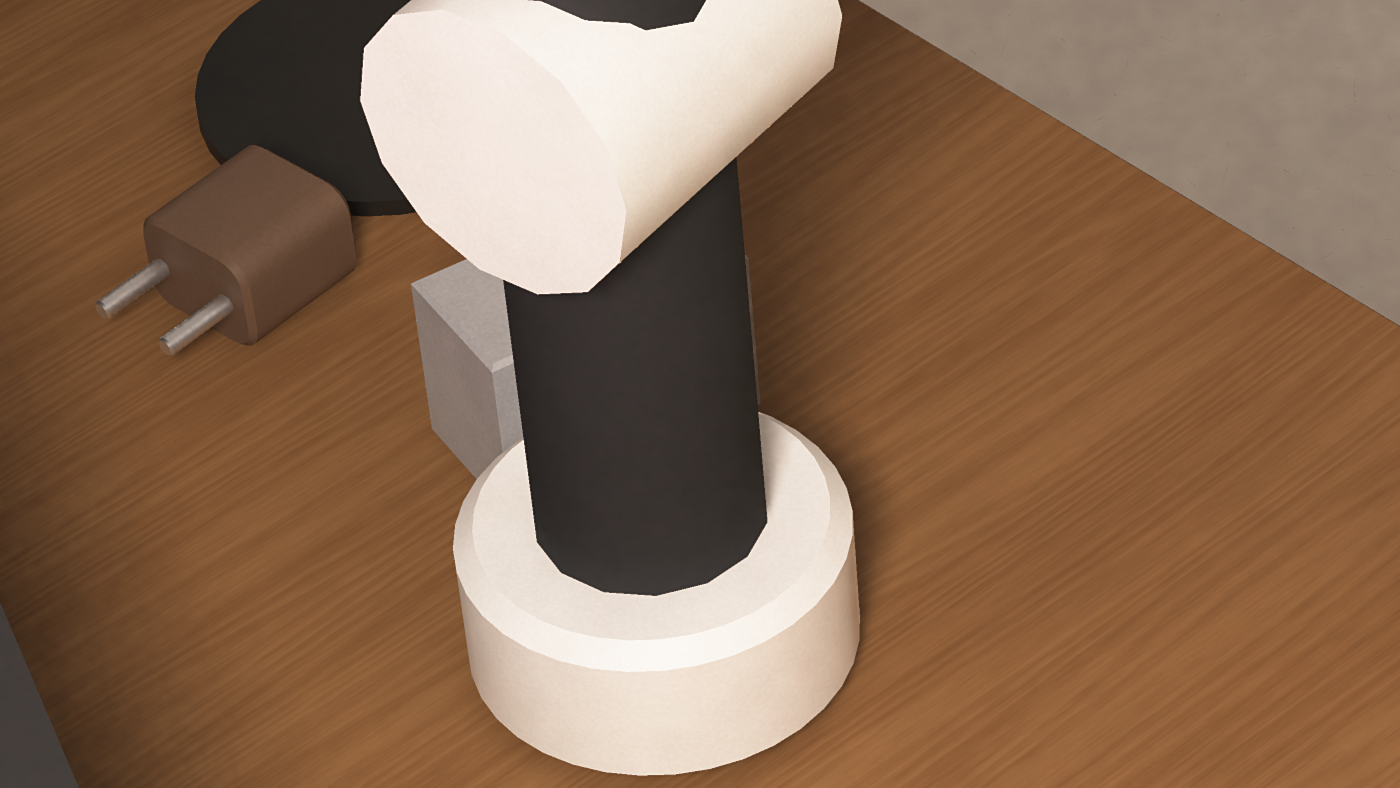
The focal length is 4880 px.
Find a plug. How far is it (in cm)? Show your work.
Pixel: (242, 249)
Endpoints: (177, 196), (274, 328)
Apparent span = √((274 − 177)² + (328 − 196)²) = 164 px
Actual span ≈ 3.4 cm
Distance from the camera = focal length × actual span / apparent span = 4880 × 3.4 / 164 = 101.2 cm
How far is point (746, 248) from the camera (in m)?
1.02
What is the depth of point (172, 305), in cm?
101.6
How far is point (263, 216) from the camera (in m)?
1.00
